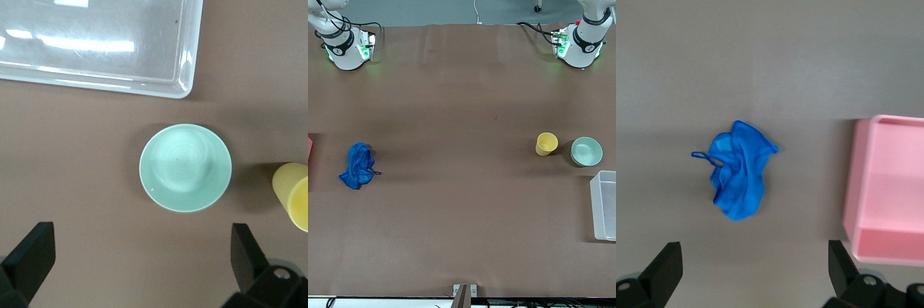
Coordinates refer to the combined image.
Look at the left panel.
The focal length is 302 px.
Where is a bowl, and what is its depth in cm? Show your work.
Location: (185, 168)
Edge pixels: (139, 168), (232, 168)
Span in pixels = 232 − 139 = 93 px
Actual span ≈ 12.5 cm
Distance from the camera = focal length × actual span ÷ span in pixels = 302 × 12.5 ÷ 93 = 40.6 cm
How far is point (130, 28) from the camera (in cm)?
40.1
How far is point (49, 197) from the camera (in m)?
0.44
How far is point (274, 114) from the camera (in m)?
0.42
